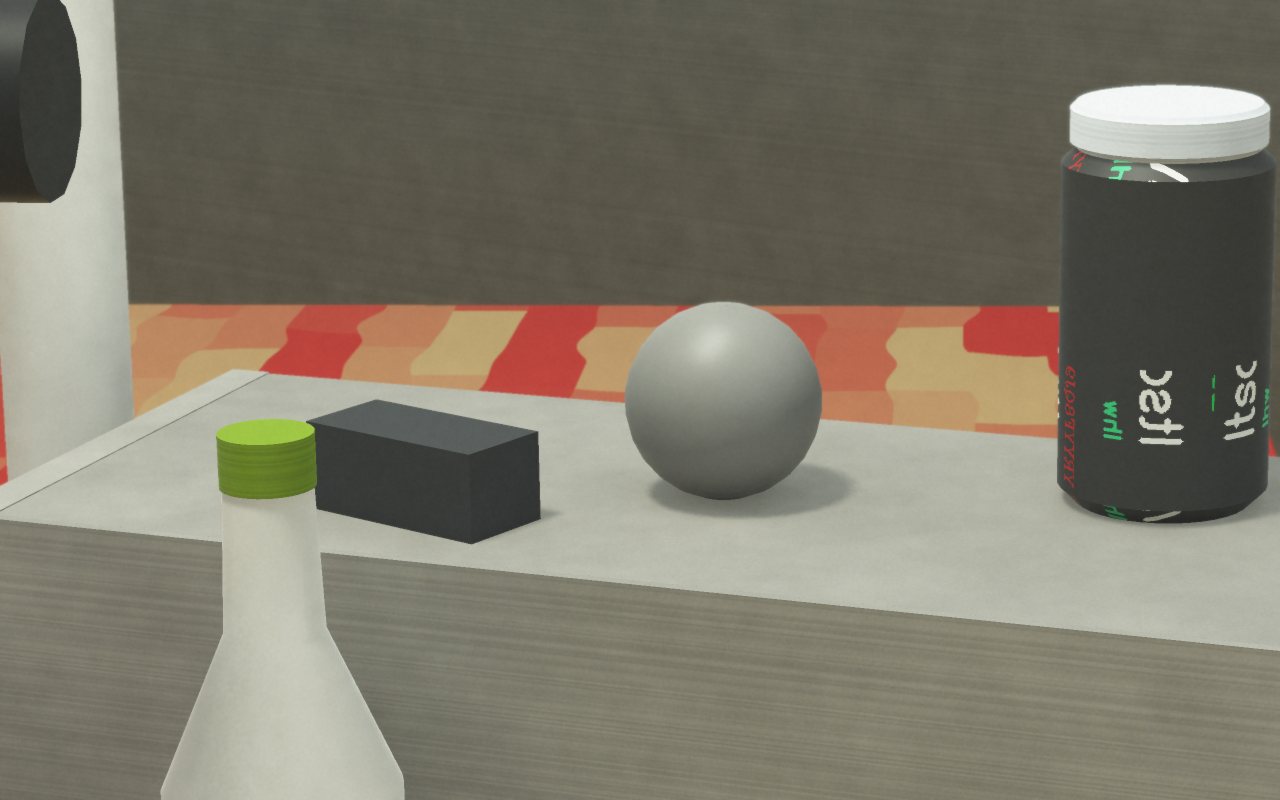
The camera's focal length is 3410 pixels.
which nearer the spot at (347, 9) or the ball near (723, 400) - the ball near (723, 400)
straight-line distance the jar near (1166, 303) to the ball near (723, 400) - 147 mm
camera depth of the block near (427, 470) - 1120 mm
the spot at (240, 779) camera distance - 1037 mm
